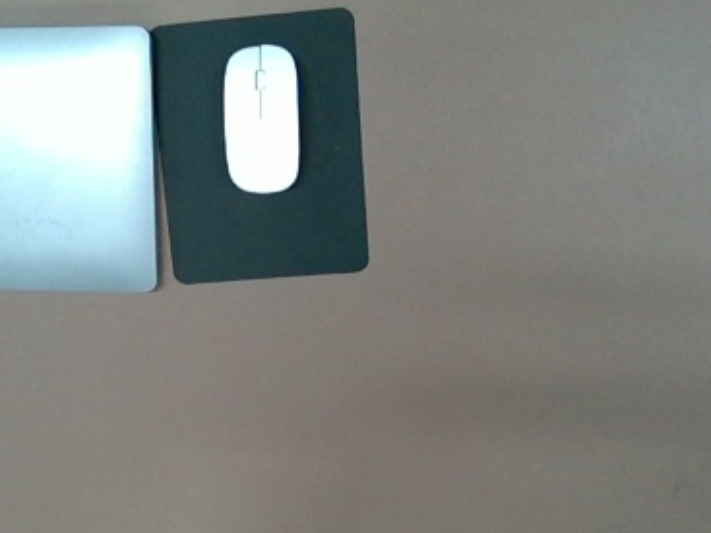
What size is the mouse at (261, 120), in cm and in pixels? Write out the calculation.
Actual size ≈ 11.5 cm
Opposite edges: (261, 45), (261, 192)
Size in pixels = 192 - 45 = 147 px
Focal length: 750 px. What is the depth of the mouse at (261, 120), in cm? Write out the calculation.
Distance = focal length * actual size / size in pixels = 750 * 11.5 / 147 = 58.7 cm
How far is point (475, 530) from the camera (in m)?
0.665
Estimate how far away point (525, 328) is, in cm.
62.7
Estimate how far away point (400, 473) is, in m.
0.658
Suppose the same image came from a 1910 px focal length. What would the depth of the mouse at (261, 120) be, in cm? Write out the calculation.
Distance = focal length * actual size / size in pixels = 1910 * 11.5 / 147 = 149.4 cm
